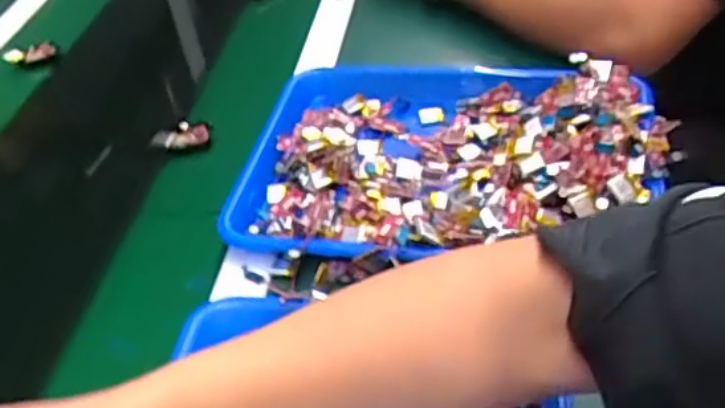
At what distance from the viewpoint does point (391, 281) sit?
381 millimetres

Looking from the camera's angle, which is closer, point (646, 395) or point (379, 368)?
point (646, 395)

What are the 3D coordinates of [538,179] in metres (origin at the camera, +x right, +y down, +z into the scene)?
(0.133, -0.019, 0.572)

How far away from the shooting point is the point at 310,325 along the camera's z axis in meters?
0.380

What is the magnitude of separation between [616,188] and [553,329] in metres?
0.216

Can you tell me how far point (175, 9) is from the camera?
4.778 ft

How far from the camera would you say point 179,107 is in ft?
5.397

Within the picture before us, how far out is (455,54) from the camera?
2.790 ft

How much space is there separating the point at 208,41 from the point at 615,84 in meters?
1.082

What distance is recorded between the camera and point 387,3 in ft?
2.904

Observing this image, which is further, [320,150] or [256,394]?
[320,150]

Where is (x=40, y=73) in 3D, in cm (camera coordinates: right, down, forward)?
(-37.5, -15.2, 86.7)

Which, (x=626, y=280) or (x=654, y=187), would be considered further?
(x=654, y=187)

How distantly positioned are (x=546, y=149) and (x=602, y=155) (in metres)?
0.048

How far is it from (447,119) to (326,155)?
4.62 inches

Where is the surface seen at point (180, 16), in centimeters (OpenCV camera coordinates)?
(-36.1, -37.3, 147.9)

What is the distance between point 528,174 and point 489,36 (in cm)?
25.4

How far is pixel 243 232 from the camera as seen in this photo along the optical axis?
580mm

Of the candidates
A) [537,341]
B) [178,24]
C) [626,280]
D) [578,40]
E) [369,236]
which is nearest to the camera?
[626,280]

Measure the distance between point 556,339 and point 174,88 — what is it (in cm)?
137.1

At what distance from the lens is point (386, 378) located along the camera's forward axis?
0.379 meters

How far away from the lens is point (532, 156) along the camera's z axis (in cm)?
58.7

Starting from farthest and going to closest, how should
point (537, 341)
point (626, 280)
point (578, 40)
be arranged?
1. point (578, 40)
2. point (537, 341)
3. point (626, 280)
